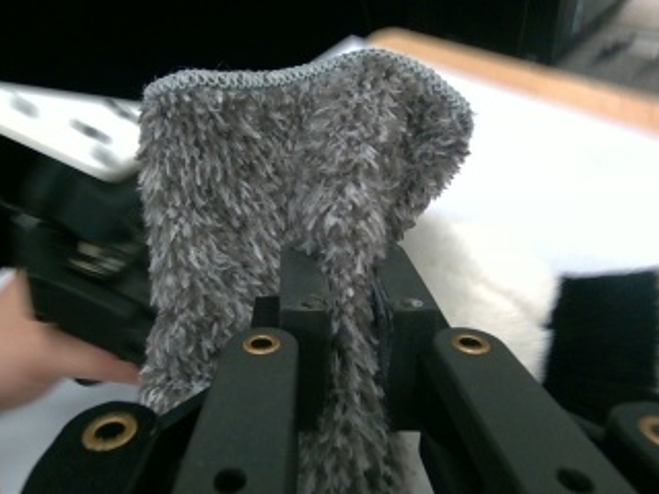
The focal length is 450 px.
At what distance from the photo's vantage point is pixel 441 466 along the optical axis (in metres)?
0.070

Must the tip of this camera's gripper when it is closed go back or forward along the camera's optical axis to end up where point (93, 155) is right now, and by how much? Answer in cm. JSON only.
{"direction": "forward", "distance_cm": 3.9}

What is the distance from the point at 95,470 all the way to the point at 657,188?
368 mm

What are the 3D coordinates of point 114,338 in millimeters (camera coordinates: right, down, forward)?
(-89, 38, 178)

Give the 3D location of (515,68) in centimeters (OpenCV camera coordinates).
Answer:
(18.6, -17.9, 45.9)

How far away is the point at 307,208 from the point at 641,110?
0.401 m

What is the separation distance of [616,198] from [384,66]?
10.77 inches

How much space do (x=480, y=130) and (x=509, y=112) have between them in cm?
3.3

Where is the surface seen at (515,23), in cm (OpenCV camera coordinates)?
(53.9, -65.0, 132.9)

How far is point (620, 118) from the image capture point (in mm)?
380

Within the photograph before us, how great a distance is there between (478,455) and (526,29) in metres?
1.551

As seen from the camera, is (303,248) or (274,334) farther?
(303,248)

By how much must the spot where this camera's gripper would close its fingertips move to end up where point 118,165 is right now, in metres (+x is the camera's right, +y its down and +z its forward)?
(-0.077, -0.035, 0.041)

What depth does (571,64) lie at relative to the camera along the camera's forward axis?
1.444 meters

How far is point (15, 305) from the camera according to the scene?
8.31 inches

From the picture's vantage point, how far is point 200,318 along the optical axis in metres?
0.098

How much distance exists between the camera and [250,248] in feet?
0.356

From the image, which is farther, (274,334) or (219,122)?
(219,122)

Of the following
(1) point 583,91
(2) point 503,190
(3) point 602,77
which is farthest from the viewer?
(3) point 602,77

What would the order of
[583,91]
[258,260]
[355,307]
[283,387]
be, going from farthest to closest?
[583,91]
[258,260]
[355,307]
[283,387]

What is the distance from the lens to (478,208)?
33.5cm

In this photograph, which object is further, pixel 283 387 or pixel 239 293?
pixel 239 293

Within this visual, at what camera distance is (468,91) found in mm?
427

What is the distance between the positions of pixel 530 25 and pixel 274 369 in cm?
154.4

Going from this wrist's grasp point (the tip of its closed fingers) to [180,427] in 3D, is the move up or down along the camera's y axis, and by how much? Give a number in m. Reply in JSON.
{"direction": "down", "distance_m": 0.019}

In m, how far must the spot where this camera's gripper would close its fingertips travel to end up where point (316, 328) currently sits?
0.036

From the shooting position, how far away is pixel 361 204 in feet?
0.309
